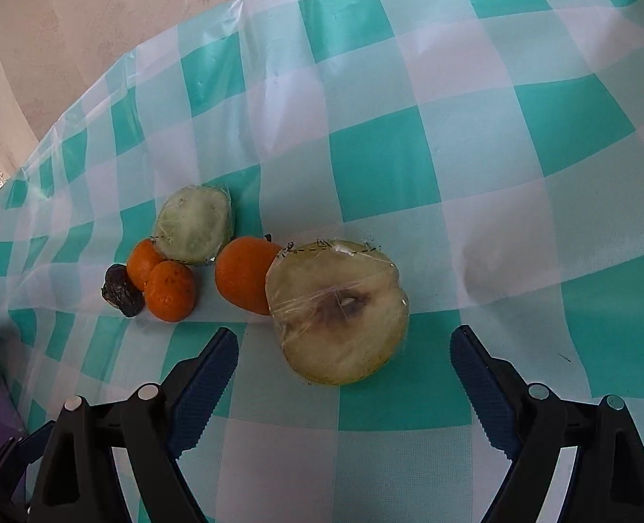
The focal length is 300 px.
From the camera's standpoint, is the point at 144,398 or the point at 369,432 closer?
the point at 144,398

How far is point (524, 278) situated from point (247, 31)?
24.0cm

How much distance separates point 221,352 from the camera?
100mm

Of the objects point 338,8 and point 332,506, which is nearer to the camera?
point 332,506

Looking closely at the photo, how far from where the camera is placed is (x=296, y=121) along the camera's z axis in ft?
0.601

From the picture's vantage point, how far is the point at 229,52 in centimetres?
17.9

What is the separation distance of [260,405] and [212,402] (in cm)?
4.9

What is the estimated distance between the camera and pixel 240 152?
204 millimetres

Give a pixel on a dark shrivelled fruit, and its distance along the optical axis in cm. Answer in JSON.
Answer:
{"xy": [119, 292], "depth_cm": 17.8}

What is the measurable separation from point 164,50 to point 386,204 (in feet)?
0.767

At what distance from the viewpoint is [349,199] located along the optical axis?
16.7 cm

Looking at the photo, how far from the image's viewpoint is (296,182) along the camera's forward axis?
184 mm

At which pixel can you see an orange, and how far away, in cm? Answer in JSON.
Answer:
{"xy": [242, 277], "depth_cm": 14.0}

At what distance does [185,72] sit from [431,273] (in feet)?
0.786

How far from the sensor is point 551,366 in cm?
9.2

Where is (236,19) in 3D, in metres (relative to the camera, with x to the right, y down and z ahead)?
(-0.071, -0.185, 0.166)

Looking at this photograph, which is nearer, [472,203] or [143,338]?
[472,203]

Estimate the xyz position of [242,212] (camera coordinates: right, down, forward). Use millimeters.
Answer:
(-56, -34, 203)

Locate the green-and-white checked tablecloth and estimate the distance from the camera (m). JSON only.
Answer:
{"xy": [440, 164], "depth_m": 0.142}

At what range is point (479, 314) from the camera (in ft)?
0.413
